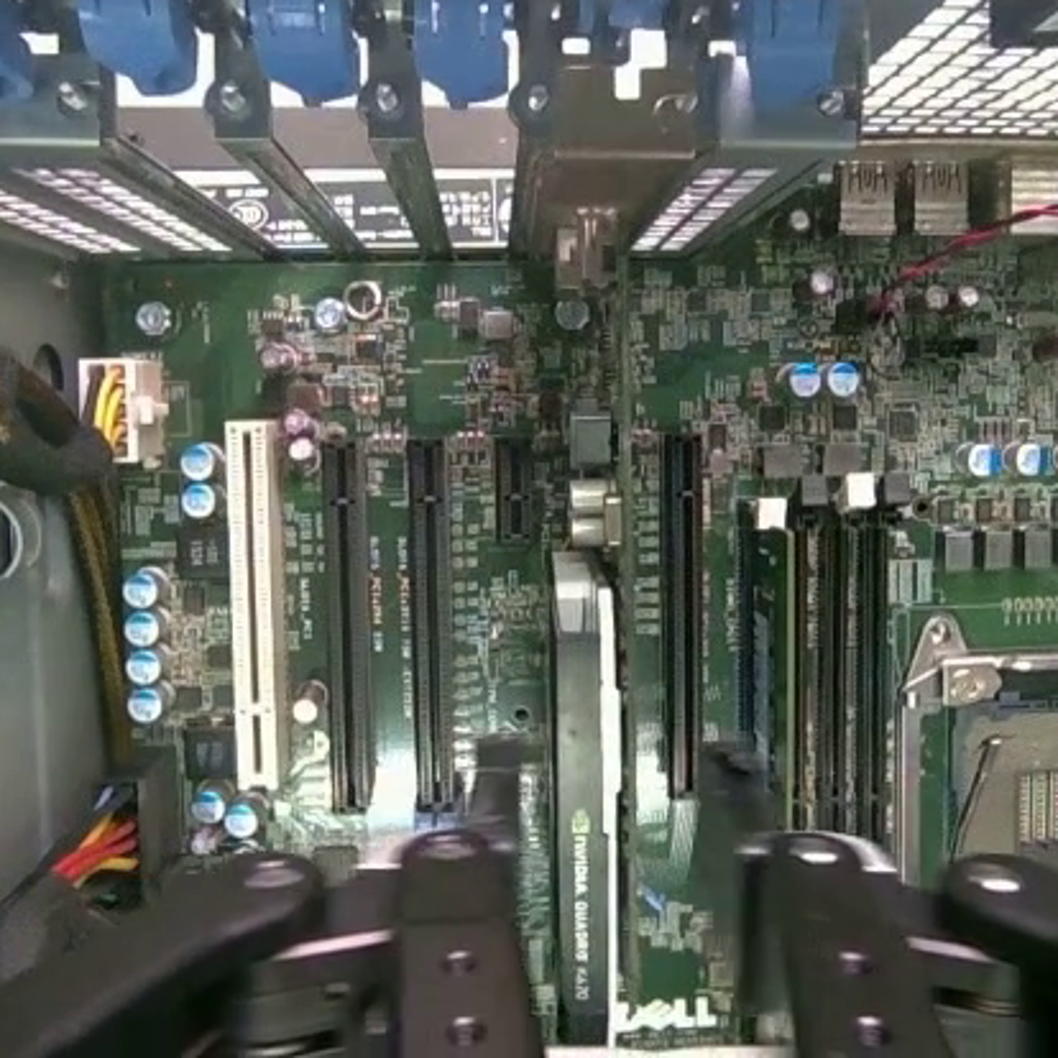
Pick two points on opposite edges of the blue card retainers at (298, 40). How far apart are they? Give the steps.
Actual size ≈ 1.1 cm
Edges: (257, 48), (350, 32)
Apparent size = sqrt((350 - 257)^2 + (48 - 32)^2) = 94 px
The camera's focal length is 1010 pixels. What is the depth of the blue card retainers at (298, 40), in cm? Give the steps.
Distance from the camera = focal length * actual size / apparent size = 1010 * 1.1 / 94 = 11.8 cm
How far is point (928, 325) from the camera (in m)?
0.251
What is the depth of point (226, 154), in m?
0.150
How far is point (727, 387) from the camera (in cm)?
25.0
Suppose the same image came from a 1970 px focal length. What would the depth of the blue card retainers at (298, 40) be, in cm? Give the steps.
Distance from the camera = focal length * actual size / apparent size = 1970 * 1.1 / 94 = 23.1 cm
